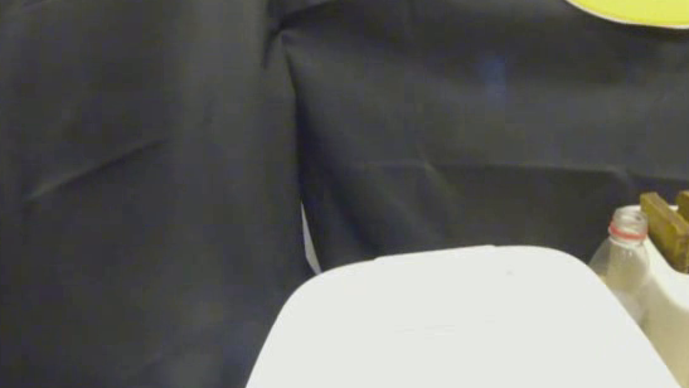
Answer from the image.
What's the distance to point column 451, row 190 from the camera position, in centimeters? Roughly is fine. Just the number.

74

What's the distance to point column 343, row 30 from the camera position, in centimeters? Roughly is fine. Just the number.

77

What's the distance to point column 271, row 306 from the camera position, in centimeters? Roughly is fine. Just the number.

86

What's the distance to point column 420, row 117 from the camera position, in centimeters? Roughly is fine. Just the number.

73

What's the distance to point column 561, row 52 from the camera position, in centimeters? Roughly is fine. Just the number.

55

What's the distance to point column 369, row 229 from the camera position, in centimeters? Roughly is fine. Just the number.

88

